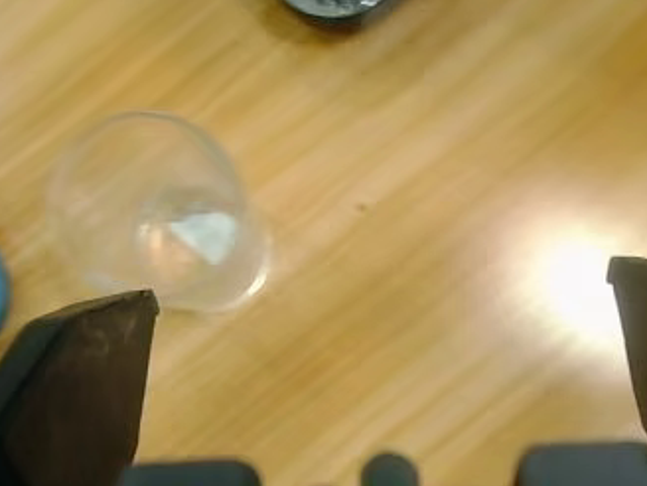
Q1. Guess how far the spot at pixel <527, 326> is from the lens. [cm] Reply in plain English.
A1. That's 29.3 cm.

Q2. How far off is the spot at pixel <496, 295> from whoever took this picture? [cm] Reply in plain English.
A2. The spot at pixel <496, 295> sits about 29.7 cm away.

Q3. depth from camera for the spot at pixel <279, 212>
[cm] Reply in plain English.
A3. Maybe 31.2 cm.

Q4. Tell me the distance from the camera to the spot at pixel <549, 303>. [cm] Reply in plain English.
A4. Somewhere near 29.5 cm.

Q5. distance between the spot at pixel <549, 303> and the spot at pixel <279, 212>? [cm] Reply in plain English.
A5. Roughly 14.8 cm in a straight line.

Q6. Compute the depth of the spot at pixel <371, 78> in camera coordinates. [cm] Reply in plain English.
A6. Roughly 32.3 cm.

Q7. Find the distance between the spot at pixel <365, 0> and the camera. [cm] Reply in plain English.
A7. I'd say 30.3 cm.

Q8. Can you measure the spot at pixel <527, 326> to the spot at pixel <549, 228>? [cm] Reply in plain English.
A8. Best guess: 5.3 cm.

